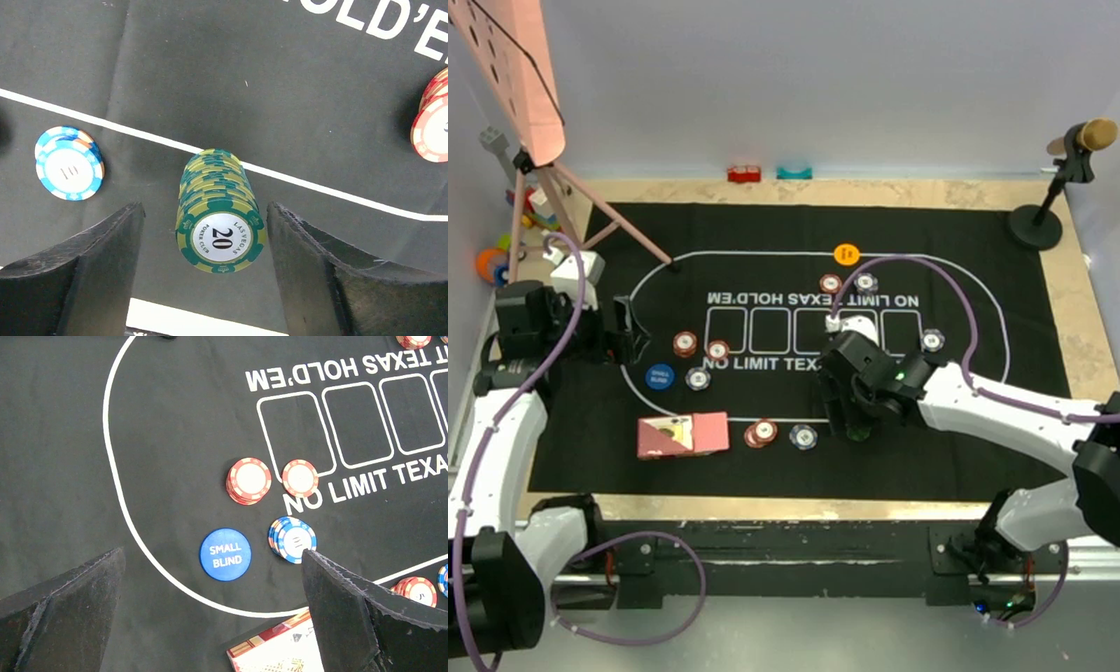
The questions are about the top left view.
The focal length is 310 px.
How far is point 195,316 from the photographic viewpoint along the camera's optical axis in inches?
9.50

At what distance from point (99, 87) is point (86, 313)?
0.132 meters

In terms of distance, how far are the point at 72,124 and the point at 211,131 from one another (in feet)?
0.274

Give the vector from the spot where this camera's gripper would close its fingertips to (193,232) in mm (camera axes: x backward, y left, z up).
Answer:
(17, 3, 0)

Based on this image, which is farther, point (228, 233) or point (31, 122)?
point (31, 122)

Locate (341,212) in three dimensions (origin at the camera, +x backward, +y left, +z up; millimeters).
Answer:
(-212, -80, -31)

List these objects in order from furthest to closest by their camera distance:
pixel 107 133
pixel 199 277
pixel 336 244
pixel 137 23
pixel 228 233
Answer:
pixel 199 277 → pixel 107 133 → pixel 137 23 → pixel 228 233 → pixel 336 244

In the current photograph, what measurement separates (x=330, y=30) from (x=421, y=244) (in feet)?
0.543

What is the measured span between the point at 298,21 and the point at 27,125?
0.169 meters

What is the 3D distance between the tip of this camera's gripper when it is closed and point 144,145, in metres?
0.070

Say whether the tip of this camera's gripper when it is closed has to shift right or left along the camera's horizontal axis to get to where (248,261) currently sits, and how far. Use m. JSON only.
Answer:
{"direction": "right", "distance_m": 0.021}

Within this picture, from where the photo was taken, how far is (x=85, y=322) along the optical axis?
0.250 ft

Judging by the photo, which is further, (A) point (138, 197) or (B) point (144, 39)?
(A) point (138, 197)

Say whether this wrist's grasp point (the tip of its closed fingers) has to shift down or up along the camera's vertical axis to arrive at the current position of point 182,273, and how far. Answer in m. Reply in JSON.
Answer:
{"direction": "down", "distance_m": 0.051}

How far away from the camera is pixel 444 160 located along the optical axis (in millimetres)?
183

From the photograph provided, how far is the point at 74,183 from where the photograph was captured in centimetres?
18.2

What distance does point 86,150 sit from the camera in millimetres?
175

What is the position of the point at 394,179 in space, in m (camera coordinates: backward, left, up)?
(-0.205, -0.112, -0.007)

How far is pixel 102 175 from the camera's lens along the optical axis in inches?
7.16

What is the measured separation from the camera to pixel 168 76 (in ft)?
0.566

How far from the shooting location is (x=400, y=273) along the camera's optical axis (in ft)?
0.230

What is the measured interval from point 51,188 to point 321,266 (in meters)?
0.168

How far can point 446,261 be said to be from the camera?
9.18 inches

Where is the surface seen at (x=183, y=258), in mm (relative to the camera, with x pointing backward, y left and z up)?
(-220, 30, -66)

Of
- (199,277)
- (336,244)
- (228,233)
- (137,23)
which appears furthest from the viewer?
(199,277)

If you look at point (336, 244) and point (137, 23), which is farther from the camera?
point (137, 23)

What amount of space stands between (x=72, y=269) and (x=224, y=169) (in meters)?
0.099
